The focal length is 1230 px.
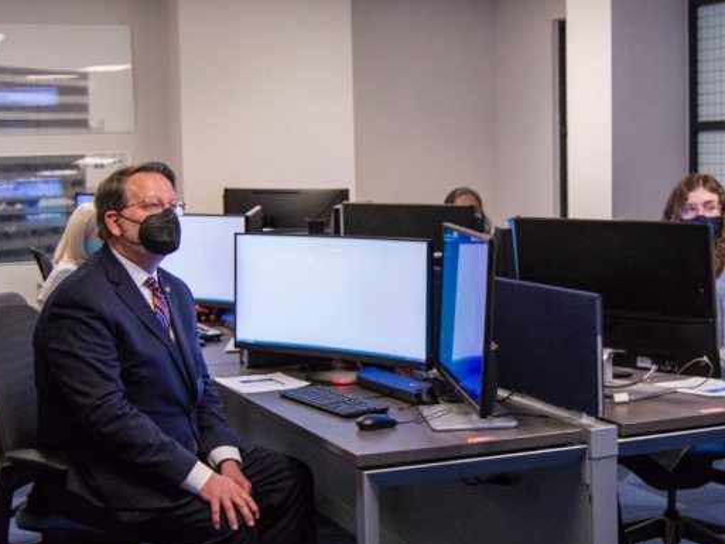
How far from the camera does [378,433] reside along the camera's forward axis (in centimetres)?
295

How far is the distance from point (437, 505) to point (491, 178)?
457 cm

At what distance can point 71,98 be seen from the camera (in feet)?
23.3

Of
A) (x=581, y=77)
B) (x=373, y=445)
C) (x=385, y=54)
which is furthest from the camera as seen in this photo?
(x=385, y=54)

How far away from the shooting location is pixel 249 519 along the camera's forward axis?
9.45 feet

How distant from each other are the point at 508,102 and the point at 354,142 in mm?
1118

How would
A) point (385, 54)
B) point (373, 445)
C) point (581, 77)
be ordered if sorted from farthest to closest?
point (385, 54) → point (581, 77) → point (373, 445)

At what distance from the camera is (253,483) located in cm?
311

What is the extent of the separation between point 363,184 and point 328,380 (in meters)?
4.30

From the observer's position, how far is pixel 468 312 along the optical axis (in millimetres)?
3018

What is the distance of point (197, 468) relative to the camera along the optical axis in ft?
9.47

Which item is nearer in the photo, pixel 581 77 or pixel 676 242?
pixel 676 242

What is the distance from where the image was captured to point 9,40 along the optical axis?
273 inches

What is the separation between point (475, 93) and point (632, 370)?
473 cm

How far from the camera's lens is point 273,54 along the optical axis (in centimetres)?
705

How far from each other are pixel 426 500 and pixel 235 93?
12.1ft

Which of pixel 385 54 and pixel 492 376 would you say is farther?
pixel 385 54

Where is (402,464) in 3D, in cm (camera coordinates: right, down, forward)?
(9, 43, 278)

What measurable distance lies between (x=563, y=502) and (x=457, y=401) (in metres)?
0.39

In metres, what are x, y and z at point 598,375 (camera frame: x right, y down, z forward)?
(0.56, 0.25, 2.90)

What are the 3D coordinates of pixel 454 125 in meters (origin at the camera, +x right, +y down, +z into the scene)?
(0.60, -0.96, 8.01)

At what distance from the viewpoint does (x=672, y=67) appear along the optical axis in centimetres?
625
